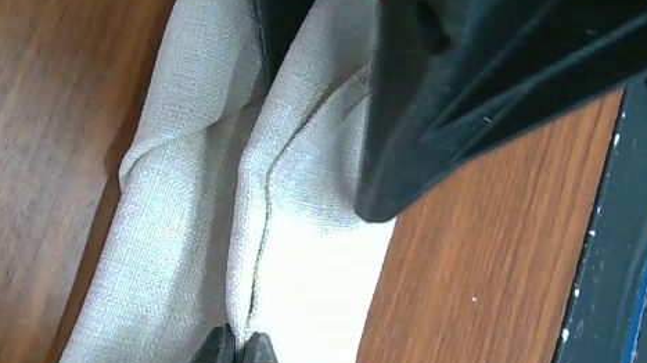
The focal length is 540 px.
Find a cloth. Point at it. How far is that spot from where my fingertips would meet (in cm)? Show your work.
Where the fingertips would meet: at (240, 343), depth ≈ 14.8 cm
Cloth: at (236, 229), depth ≈ 14.6 cm
Ahead = object depth − fingertip depth = 14.6 − 14.8 = -0.2 cm
Right of the fingertips ≈ -0.1 cm
Down from the fingertips ≈ -3.1 cm
Distance = √(ahead² + right² + down²) = √((-0.2)² + (-0.1)² + (-3.1)²) = 3.1 cm
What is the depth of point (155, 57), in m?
0.160
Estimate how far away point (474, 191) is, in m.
0.238
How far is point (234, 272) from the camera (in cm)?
14.4
